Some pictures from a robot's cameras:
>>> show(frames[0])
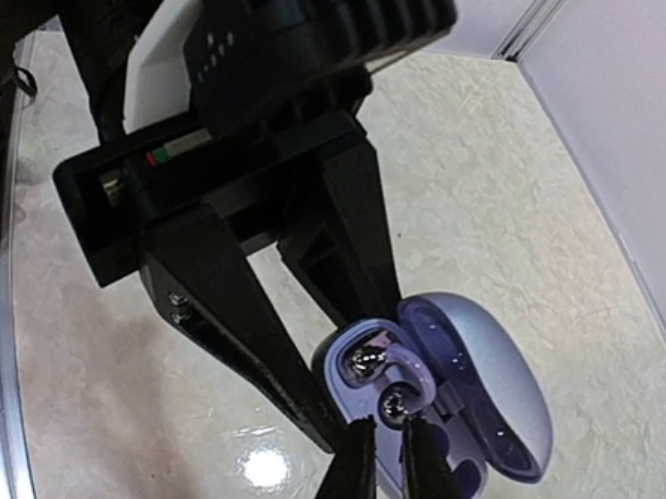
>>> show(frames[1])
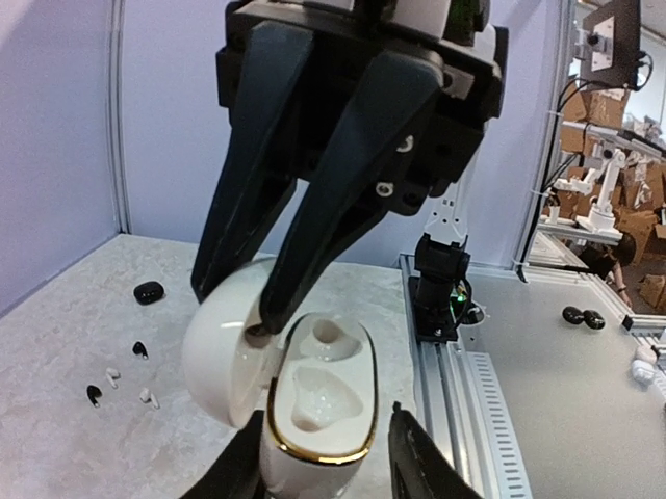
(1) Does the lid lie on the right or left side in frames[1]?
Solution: left
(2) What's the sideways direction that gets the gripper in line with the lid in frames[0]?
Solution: right
